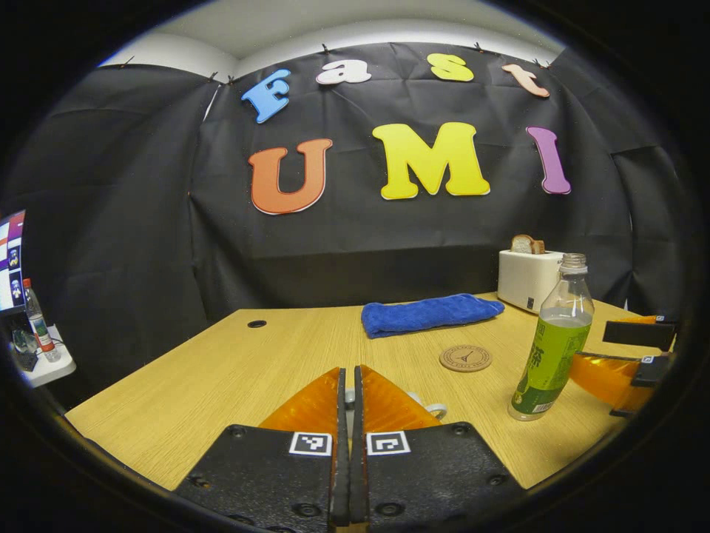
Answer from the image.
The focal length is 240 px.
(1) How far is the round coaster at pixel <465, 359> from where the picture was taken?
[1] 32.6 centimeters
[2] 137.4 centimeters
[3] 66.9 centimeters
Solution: 1
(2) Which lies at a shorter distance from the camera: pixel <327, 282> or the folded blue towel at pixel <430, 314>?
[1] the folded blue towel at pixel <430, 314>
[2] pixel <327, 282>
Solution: 1
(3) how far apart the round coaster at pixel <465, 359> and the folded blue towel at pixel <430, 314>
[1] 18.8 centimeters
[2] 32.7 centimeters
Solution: 1
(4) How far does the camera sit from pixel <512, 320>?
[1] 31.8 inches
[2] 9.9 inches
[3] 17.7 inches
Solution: 3
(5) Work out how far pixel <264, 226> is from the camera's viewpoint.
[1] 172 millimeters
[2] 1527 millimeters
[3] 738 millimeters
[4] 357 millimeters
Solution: 3
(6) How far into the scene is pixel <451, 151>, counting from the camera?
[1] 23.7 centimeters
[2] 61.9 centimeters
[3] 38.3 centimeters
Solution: 2
